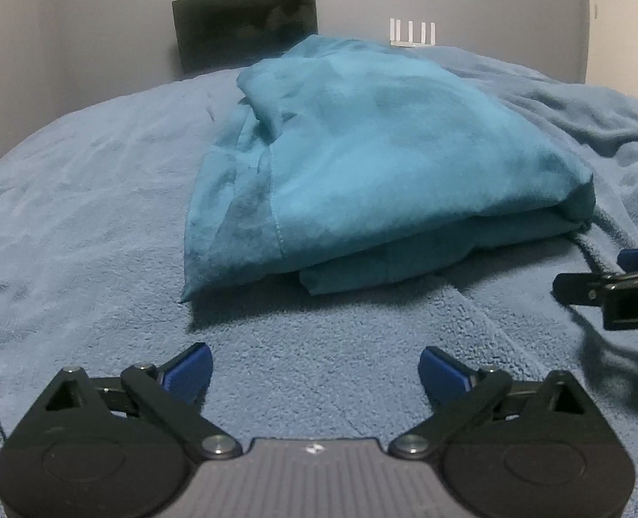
1. Range to the spot at (395, 141)?
Roughly 0.183 m from the viewpoint.
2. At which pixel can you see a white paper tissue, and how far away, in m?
This image doesn't seem to have a white paper tissue in it.
3. Depth-wise, the spot at (88, 236) or the teal garment at (377, 162): which comes first?
The teal garment at (377, 162), it seems.
4. What depth does the camera see the bed at (65, 197) at?
I'd estimate 0.280 m.
